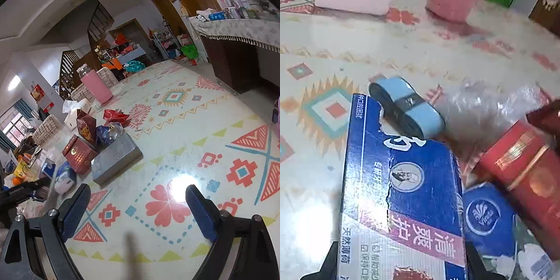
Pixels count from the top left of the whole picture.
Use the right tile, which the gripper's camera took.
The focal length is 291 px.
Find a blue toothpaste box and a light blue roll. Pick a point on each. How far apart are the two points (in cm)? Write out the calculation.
Blue toothpaste box: at (401, 238), depth ≈ 10.5 cm
Light blue roll: at (408, 105), depth ≈ 21.1 cm
Difference in the image plane ≈ 7.4 cm
Depth difference = 21.1 - 10.5 = 10.6 cm
Straight-line distance = √(difference in the image plane² + depth difference²) = √(7.4² + 10.6²) = 12.9 cm
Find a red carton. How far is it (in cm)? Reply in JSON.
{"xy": [538, 190], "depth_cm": 18.1}
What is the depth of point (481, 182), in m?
0.194
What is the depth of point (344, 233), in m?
0.101
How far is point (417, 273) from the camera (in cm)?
9.7
